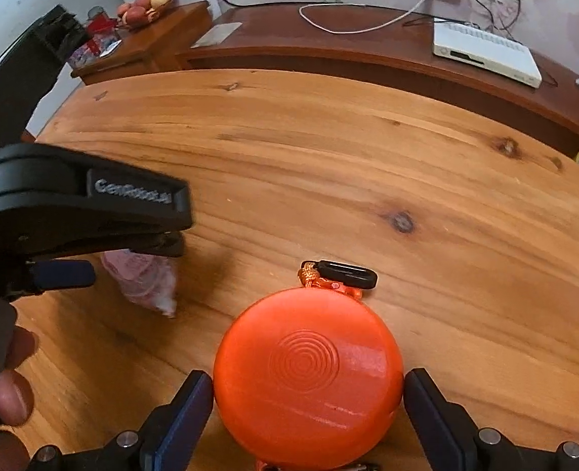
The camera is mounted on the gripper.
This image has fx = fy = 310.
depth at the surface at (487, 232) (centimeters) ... 15.6
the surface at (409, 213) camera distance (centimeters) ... 17.0
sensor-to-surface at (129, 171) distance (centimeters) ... 9.3
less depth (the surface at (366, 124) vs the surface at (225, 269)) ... surface at (225, 269)
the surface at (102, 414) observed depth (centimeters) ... 14.4
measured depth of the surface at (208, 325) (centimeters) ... 15.9
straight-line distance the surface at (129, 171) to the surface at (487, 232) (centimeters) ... 18.0
